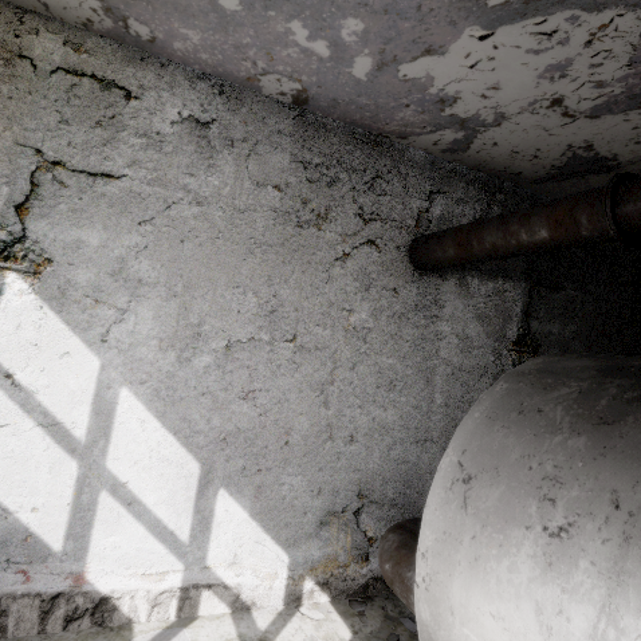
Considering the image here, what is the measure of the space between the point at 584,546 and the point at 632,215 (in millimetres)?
2918

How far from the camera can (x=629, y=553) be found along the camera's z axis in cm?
238

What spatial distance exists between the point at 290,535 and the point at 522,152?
6.68 m

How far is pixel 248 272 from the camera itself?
19.1 feet

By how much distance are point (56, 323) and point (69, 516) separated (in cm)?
217

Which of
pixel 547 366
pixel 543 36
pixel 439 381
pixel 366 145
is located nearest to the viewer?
pixel 547 366

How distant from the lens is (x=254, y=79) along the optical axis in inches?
219

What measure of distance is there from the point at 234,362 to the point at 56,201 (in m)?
2.89

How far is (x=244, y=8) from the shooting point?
4.28 metres

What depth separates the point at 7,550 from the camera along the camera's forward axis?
481cm

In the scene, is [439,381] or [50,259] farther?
[439,381]

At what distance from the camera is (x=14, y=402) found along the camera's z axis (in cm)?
478

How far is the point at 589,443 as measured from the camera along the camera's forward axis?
2.90m

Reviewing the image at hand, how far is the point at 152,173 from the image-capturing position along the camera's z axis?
529 cm

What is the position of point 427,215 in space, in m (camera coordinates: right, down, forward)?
(1.79, -1.79, 7.08)

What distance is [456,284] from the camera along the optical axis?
24.1 ft

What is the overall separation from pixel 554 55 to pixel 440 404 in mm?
5072

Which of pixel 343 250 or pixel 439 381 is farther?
pixel 439 381

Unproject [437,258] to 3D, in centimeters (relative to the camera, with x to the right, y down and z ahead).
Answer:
(175, -96, 635)

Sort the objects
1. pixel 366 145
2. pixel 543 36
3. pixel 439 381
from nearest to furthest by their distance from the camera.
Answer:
pixel 543 36
pixel 366 145
pixel 439 381

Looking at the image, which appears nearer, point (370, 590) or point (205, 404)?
point (205, 404)

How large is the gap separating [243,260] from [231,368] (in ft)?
4.75

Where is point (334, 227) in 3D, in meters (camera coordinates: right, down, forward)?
(0.21, -1.43, 6.37)
